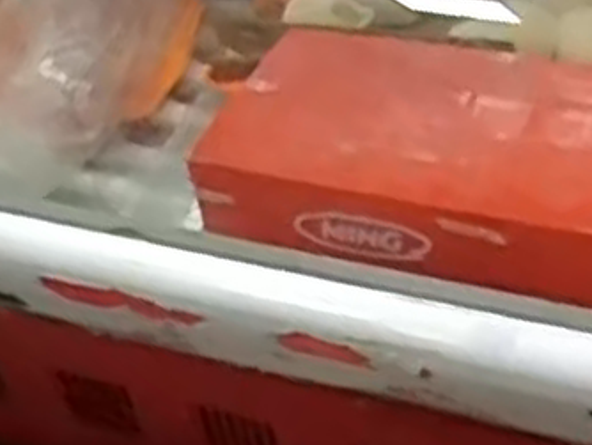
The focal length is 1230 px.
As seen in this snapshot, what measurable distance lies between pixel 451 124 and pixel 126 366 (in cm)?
50.0

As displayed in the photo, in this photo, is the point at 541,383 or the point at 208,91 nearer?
the point at 541,383

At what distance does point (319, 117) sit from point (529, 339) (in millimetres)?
307

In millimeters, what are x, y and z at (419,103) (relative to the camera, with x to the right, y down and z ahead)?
(121, -117, 1195)

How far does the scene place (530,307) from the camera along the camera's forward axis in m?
1.037

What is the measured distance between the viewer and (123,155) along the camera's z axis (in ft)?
4.548

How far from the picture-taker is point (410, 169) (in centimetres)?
111.5

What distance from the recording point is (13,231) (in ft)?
3.893

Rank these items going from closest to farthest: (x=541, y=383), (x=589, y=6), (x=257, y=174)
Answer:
(x=541, y=383), (x=257, y=174), (x=589, y=6)

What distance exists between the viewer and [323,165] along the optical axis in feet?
3.700

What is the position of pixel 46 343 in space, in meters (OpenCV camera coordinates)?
(-0.289, 0.140, 1.451)

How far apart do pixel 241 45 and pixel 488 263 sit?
496 mm

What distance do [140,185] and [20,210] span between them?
196 millimetres

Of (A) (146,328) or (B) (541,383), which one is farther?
(A) (146,328)

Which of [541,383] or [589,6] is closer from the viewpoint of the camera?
[541,383]

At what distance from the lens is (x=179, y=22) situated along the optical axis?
1.467 m

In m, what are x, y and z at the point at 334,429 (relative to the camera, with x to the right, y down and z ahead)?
(0.043, 0.234, 1.397)

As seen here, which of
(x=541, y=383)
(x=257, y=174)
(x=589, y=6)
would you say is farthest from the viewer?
(x=589, y=6)

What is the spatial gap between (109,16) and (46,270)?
40.5cm

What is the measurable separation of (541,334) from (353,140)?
259 millimetres

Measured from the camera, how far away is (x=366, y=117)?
117.8 centimetres

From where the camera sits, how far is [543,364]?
1015 mm

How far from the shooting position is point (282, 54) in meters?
1.297
